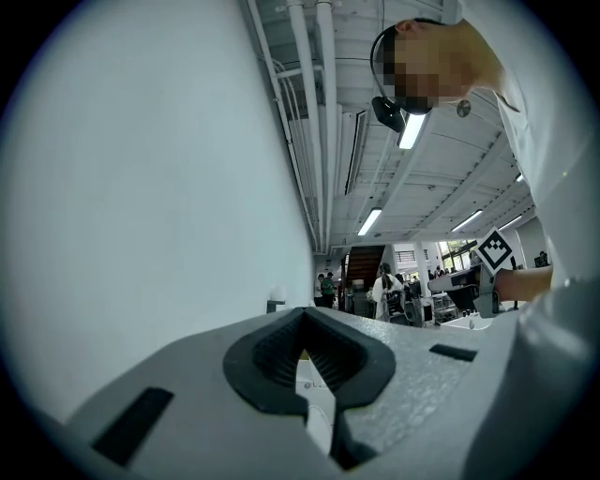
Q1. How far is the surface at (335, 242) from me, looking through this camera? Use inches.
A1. 181.9

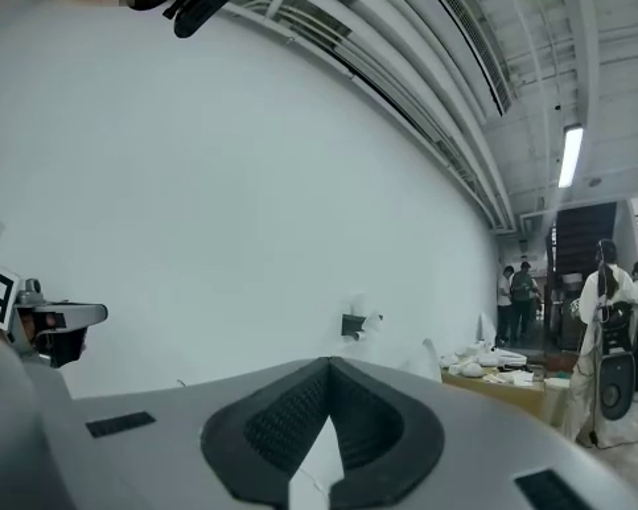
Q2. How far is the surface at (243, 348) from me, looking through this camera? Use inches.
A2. 24.2

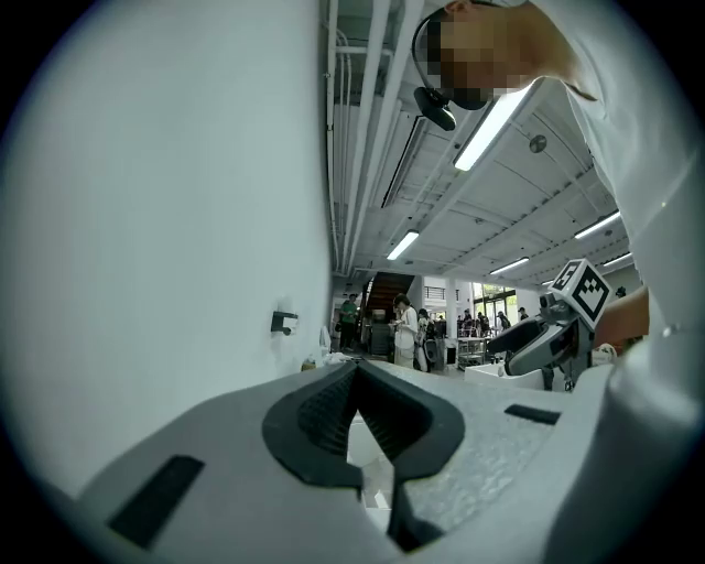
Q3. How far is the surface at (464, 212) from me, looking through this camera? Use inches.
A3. 93.8

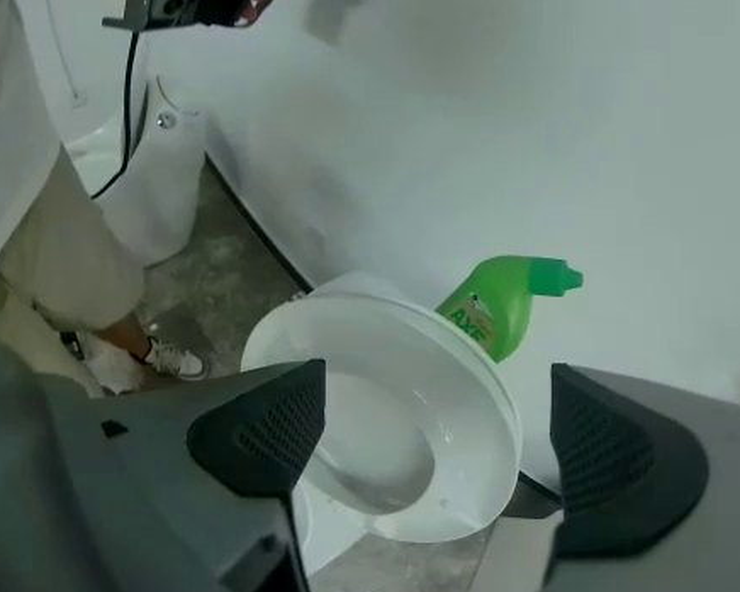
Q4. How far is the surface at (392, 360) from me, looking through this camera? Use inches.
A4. 8.9

